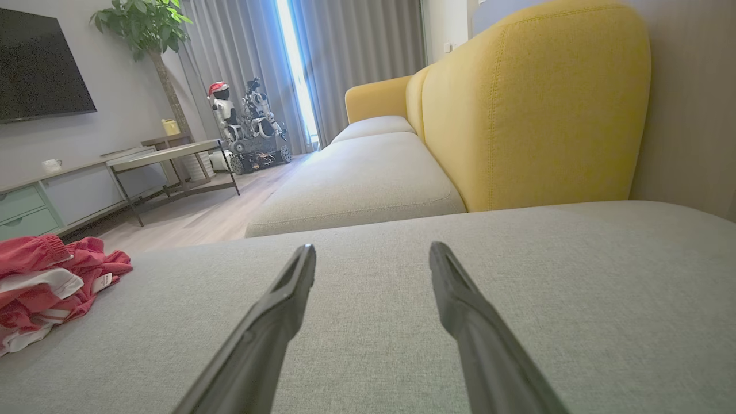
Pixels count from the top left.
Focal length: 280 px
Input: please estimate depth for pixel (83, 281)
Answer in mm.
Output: 408
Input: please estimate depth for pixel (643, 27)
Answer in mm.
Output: 446
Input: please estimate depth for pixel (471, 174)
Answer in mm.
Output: 641
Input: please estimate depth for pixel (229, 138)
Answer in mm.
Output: 3458
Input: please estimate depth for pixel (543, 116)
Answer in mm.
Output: 505
